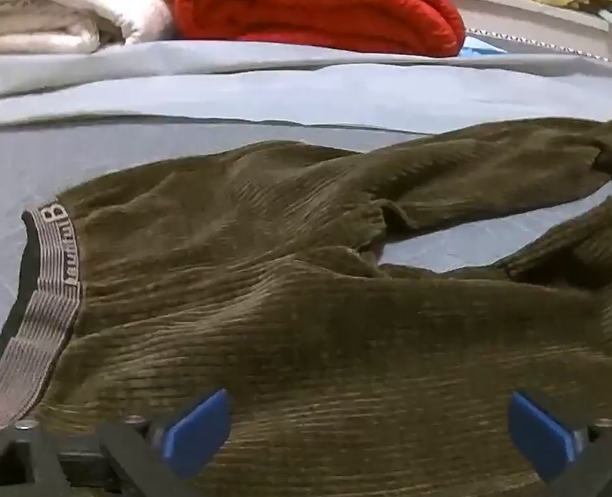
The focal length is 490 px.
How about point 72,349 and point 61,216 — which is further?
point 61,216

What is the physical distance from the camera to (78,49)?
809 mm

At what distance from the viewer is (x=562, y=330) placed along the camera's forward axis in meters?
0.282

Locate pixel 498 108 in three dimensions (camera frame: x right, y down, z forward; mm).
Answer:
(284, -215, 680)

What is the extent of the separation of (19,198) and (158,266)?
24.5cm

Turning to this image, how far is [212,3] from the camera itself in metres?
0.800

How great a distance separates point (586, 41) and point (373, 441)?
1404 millimetres

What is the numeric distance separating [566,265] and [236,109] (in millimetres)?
490

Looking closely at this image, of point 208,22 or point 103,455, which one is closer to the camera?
point 103,455

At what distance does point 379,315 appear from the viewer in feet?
0.912

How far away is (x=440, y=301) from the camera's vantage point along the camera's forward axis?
0.930 feet

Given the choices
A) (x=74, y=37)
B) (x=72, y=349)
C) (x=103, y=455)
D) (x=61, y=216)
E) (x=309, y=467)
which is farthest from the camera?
(x=74, y=37)

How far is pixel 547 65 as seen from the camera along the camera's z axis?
810mm

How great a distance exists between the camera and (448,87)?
728mm

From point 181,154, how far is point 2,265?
0.249 metres

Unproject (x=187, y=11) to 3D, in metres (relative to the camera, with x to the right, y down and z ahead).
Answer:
(-0.226, -0.429, 0.805)

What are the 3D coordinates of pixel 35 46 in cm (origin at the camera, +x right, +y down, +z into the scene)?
(-55.5, -40.6, 82.4)

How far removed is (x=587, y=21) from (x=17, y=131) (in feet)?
4.632

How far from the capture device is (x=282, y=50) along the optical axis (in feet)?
2.572

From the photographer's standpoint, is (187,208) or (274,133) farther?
(274,133)

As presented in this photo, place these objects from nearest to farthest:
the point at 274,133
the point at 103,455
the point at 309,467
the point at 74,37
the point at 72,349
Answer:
the point at 103,455 < the point at 309,467 < the point at 72,349 < the point at 274,133 < the point at 74,37

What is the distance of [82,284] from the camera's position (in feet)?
1.195

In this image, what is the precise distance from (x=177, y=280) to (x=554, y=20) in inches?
51.51
